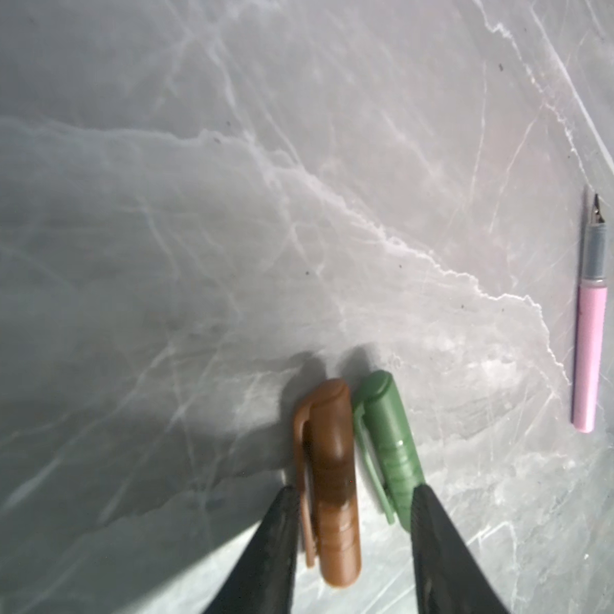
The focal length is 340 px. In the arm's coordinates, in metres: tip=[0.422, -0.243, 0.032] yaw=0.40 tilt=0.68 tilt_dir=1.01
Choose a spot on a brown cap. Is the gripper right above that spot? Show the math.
Brown cap: pixel (328, 467)
Where the gripper would land: (347, 501)
Gap right in the picture ≈ -0.006 m
Gap up in the picture ≈ 0.010 m
Picture right, in the arm's axes = (cos(yaw), sin(yaw)) = (cos(0.40), sin(0.40)) = (0.921, 0.389)
Picture up, in the arm's axes = (-sin(yaw), cos(yaw)) = (-0.389, 0.921)
Move = gap right × picture right + gap up × picture up = -0.006 × (0.921, 0.389) + 0.010 × (-0.389, 0.921) = (-0.009, 0.007) m
New position = tip + move = (0.422, -0.243) + (-0.009, 0.007) = (0.413, -0.236) m
Distance to move = √((-0.009)² + 0.007²) = 0.011 m
Lined up (within 0.02 m)? 0.011 < 0.02, so yes
